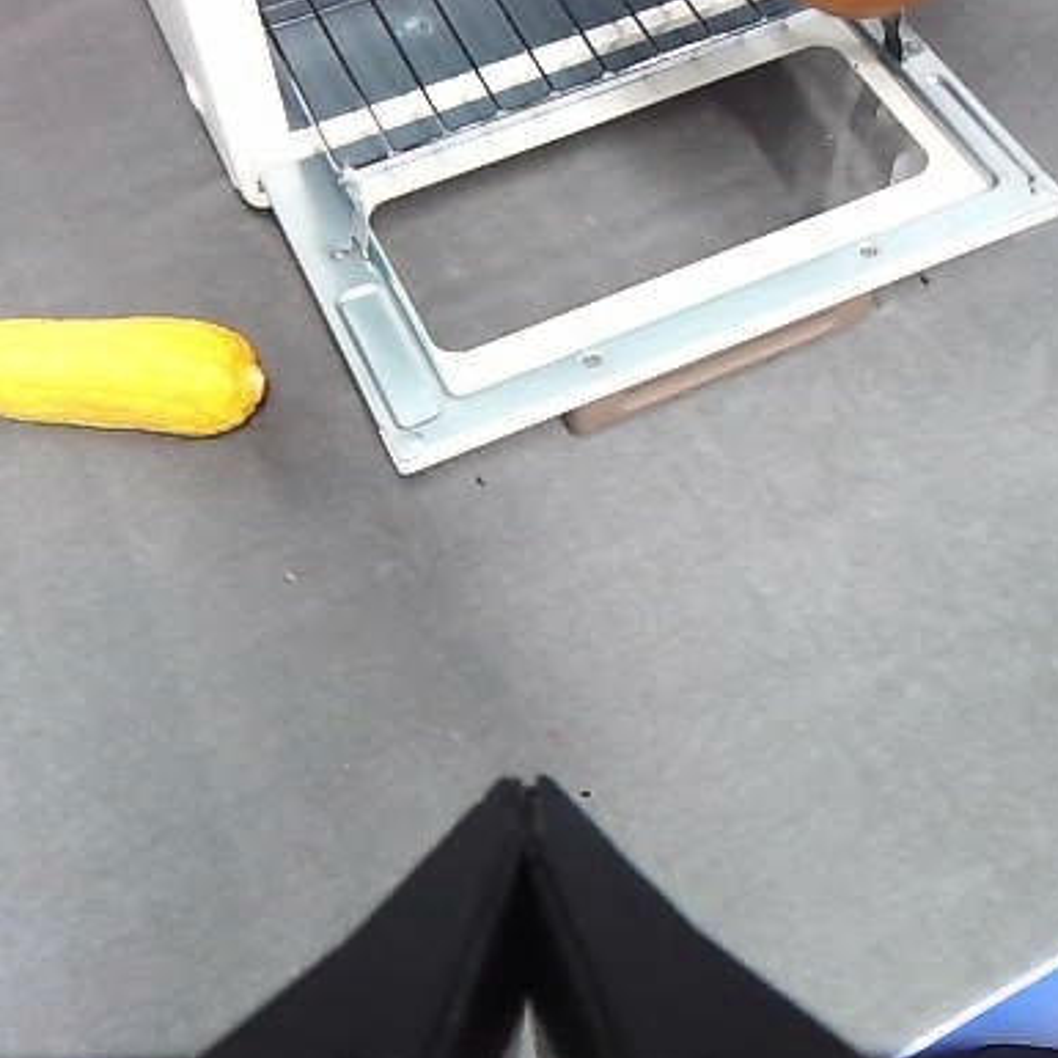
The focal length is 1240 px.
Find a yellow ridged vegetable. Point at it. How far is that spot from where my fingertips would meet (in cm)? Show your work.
Where the fingertips would meet: pixel (533, 867), depth ≈ 12.3 cm
Yellow ridged vegetable: pixel (163, 375), depth ≈ 48.7 cm
Forward = object depth − fingertip depth = 48.7 − 12.3 = 36.4 cm
Right of the fingertips ≈ -14.1 cm
Down from the fingertips ≈ -10.5 cm
Straight-line distance = √(forward² + right² + down²) = √(36.4² + (-14.1)² + (-10.5)²) = 40.4 cm
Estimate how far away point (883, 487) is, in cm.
50.1
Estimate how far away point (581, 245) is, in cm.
56.0
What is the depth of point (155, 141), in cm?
59.3
